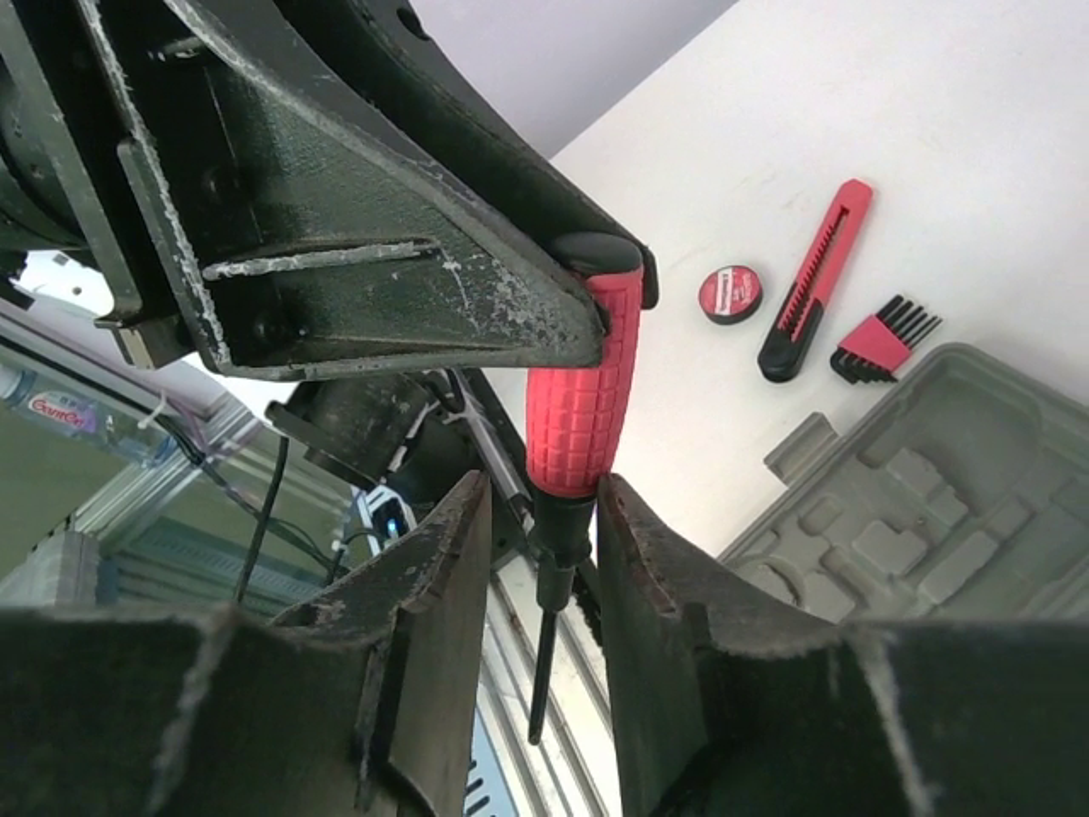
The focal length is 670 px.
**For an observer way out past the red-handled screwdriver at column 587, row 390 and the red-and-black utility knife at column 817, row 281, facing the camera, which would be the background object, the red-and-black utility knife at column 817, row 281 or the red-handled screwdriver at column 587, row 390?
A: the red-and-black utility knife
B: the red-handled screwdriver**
B: the red-handled screwdriver

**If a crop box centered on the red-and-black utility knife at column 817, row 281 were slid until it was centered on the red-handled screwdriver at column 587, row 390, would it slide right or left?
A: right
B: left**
B: left

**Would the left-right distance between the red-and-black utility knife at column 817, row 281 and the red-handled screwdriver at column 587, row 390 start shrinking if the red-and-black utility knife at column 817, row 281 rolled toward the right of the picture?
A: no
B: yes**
A: no

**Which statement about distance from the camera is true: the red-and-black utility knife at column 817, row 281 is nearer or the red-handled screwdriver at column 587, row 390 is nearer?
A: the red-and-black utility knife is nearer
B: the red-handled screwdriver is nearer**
B: the red-handled screwdriver is nearer

